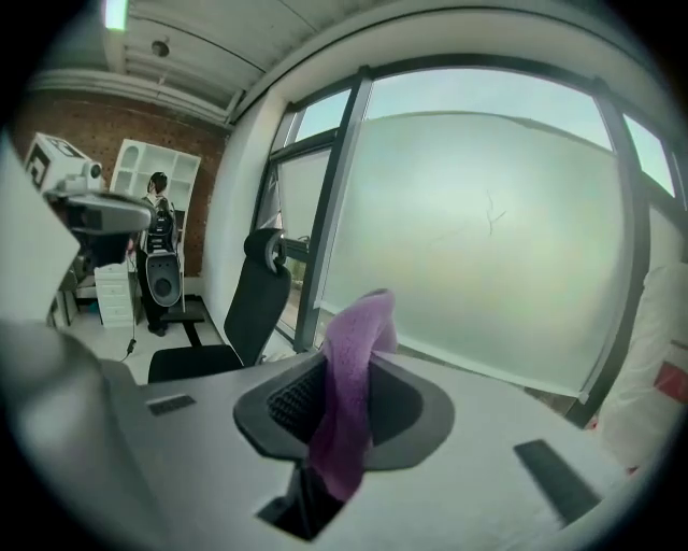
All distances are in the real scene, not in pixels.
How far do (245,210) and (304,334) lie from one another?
1.254 metres

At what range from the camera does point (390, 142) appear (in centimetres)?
80.6

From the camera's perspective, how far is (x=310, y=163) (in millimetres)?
1202

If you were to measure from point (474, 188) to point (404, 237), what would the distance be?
1.363ft

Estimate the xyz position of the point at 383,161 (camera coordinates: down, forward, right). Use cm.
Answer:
(-63.2, 83.7, 21.1)

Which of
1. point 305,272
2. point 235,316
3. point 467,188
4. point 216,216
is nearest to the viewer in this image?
point 467,188

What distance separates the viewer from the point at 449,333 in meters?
0.662

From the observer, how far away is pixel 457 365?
0.627m

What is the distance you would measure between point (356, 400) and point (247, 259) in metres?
0.915

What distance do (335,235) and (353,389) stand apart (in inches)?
38.80

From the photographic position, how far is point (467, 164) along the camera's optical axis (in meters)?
0.595

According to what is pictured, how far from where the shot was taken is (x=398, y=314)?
80.3cm

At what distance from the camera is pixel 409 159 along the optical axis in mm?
756

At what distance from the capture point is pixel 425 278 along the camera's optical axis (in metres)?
0.733

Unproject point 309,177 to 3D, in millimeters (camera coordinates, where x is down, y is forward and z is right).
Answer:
(-762, 1208, -315)

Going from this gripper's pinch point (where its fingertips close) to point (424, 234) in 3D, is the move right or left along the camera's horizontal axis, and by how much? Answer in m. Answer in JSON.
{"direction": "right", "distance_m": 0.380}

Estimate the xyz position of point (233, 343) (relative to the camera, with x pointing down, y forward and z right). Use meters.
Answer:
(0.364, 0.658, -0.556)

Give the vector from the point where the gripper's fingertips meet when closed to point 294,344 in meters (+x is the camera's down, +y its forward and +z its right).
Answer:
(0.495, 0.978, -0.381)

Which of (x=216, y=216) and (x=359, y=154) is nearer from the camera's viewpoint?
(x=359, y=154)

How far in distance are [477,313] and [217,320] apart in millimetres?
2083

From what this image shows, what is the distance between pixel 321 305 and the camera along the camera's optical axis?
1.073m

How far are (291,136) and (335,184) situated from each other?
3.755ft

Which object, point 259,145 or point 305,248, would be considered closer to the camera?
point 305,248

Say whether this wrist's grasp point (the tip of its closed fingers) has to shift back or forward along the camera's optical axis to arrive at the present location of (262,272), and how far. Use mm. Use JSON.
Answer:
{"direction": "forward", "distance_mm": 540}

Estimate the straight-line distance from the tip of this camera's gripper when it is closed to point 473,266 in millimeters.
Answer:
762

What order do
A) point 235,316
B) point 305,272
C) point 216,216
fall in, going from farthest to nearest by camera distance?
point 216,216, point 305,272, point 235,316

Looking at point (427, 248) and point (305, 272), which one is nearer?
point (427, 248)
